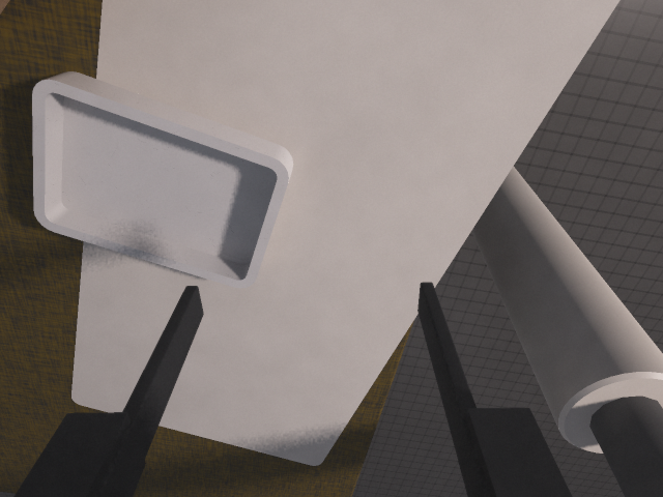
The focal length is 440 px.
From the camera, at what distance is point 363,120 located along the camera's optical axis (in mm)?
229

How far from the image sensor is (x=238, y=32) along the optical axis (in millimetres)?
209

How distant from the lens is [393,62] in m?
0.213

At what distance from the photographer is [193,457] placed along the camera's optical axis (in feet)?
1.311

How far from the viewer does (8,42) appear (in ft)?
0.712

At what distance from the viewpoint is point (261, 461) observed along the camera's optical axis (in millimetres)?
398

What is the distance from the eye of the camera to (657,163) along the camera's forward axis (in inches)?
34.50

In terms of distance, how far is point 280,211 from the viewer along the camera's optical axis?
0.853 feet

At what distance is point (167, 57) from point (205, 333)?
184 millimetres

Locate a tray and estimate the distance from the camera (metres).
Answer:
(153,179), 0.249 metres

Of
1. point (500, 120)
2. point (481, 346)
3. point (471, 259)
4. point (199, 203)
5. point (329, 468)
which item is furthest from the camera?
point (481, 346)

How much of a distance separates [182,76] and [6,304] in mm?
218

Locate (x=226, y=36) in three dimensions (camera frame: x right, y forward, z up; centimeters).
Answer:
(-5.0, 21.1, 10.1)

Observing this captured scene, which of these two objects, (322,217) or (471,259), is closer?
(322,217)

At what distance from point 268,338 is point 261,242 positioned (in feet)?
0.310

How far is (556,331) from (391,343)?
0.140 m

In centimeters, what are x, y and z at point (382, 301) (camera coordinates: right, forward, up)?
(3.4, 29.3, -3.5)

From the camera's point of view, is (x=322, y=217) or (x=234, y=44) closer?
(x=234, y=44)
